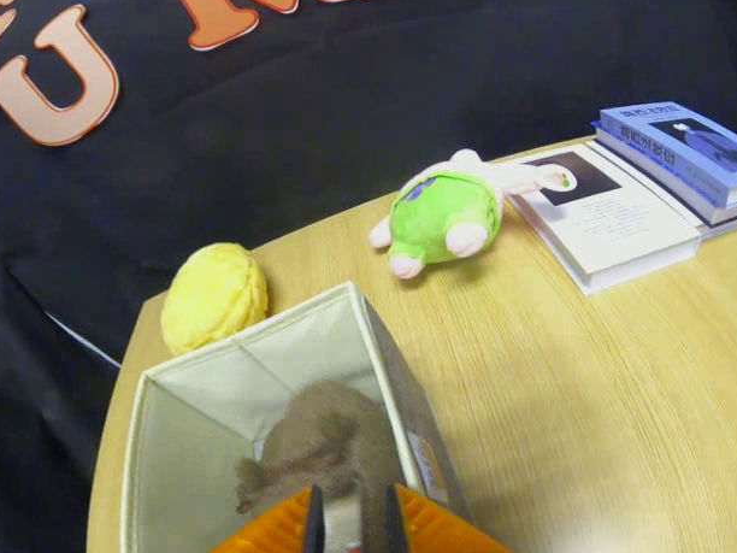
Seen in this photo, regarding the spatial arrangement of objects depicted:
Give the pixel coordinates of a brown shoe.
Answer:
[323,452]

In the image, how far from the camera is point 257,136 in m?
0.623

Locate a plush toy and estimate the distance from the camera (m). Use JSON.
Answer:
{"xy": [443, 215], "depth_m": 0.385}

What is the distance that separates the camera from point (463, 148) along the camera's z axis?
2.183 ft

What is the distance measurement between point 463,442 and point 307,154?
0.569 meters

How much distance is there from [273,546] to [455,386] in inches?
11.12

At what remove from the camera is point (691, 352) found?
0.268 m

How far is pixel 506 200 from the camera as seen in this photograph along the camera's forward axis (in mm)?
527

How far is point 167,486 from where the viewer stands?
20.8cm

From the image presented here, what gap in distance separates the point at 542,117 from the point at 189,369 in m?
0.715

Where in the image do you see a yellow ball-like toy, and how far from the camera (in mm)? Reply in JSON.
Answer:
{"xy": [214, 298], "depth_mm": 448}

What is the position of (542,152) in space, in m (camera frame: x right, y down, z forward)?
(0.289, -0.247, 0.590)

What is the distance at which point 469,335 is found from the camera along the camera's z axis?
38.5 cm

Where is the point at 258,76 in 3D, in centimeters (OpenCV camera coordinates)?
(-17.1, -38.1, 55.1)

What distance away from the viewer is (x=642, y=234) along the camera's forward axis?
353 millimetres

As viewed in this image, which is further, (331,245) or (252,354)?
(331,245)

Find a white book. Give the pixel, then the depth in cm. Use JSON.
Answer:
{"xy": [612, 223], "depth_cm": 38.1}

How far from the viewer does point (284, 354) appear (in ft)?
0.890

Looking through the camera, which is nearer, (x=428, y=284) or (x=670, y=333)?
(x=670, y=333)

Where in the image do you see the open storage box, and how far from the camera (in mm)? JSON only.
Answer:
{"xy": [196, 410], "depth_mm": 288}

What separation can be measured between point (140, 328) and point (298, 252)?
1.159 feet

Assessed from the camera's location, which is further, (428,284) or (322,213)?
(322,213)

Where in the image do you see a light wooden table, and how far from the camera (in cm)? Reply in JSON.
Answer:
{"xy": [654, 410], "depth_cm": 24.8}
